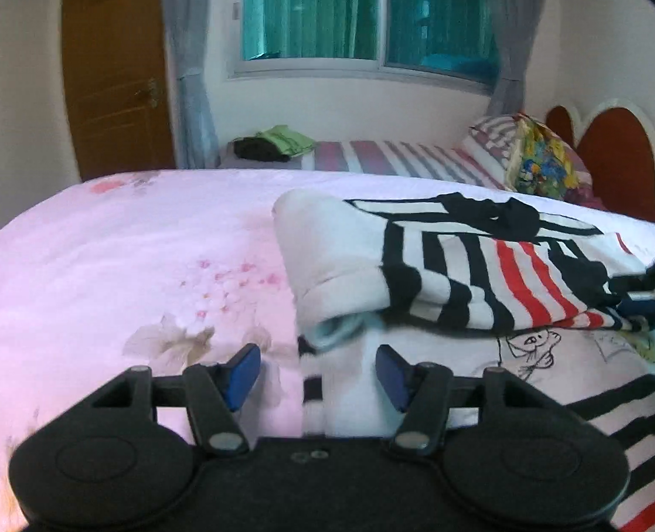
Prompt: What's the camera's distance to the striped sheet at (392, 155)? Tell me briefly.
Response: 139.4cm or so.

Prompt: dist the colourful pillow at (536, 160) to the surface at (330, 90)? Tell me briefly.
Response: Just about 107.1cm.

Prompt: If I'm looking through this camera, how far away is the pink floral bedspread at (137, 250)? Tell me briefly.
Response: Roughly 23.5cm.

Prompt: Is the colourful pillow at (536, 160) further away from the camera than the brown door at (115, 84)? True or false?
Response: false

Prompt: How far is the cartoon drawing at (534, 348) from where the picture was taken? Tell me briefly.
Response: Close to 17.1cm.

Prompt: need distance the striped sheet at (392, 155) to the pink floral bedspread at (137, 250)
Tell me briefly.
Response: Best guess: 134.7cm.

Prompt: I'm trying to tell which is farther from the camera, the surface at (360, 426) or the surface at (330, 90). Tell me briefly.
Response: Probably the surface at (330, 90).

